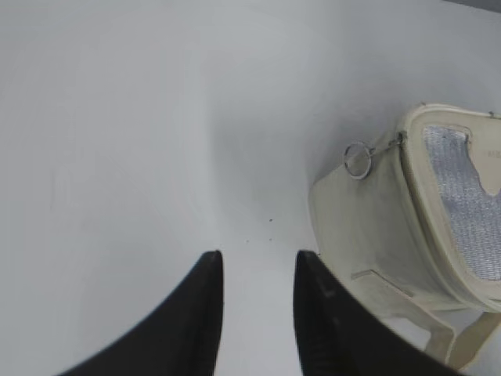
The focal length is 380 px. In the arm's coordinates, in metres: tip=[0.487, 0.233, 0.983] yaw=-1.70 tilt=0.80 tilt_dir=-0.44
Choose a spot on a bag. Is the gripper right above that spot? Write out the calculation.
Bag: pixel (369, 228)
Where the gripper would land: (174, 314)
Offset right in the picture: about 0.121 m
Offset up in the picture: about 0.056 m
Picture right, in the arm's axes = (cos(yaw), sin(yaw)) = (cos(-1.70), sin(-1.70)) = (-0.129, -0.992)
Picture up, in the arm's axes = (-sin(yaw), cos(yaw)) = (0.992, -0.129)
Move = offset right * picture right + offset up * picture up = 0.121 * (-0.129, -0.992) + 0.056 * (0.992, -0.129) = (0.040, -0.127) m
Goal = tip + move = (0.487, 0.233) + (0.040, -0.127) = (0.527, 0.106) m
Distance to move = sqrt(0.040^2 + (-0.127)^2) = 0.133 m
Lined up (within 0.02 m)? 0.133 >= 0.02, so no
